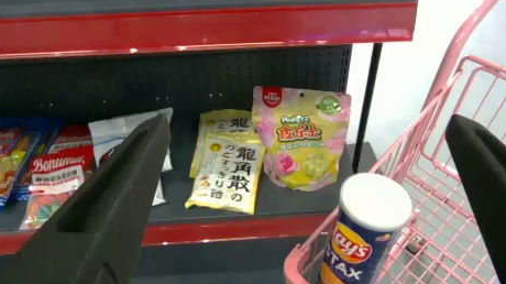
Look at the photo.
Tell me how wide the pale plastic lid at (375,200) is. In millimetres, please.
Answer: It measures about 65 millimetres.
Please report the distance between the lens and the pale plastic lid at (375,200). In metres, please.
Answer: 0.327 metres.
